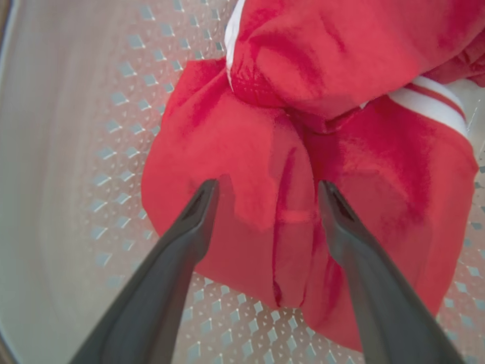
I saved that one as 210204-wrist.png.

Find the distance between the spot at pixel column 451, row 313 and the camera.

Depth: 0.148 m.

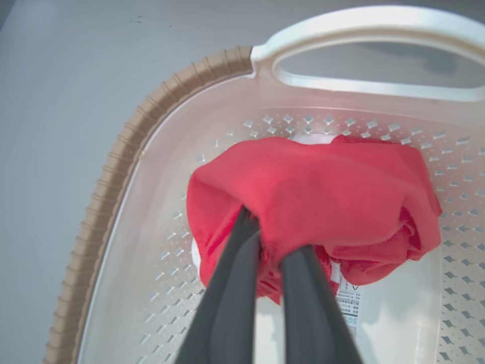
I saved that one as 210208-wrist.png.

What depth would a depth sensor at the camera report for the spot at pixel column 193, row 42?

0.319 m.

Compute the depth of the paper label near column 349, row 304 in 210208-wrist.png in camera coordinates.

0.223 m from the camera.

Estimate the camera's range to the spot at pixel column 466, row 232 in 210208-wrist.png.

About 0.179 m.

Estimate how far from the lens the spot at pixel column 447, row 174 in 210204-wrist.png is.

The camera is 0.113 m from the spot at pixel column 447, row 174 in 210204-wrist.png.

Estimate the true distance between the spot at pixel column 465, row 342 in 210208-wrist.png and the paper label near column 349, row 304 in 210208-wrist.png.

approx 0.087 m

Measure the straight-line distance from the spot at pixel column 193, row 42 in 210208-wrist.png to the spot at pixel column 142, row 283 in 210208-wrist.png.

It comes to 0.296 m.

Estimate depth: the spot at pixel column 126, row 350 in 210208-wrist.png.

It's 0.137 m away.

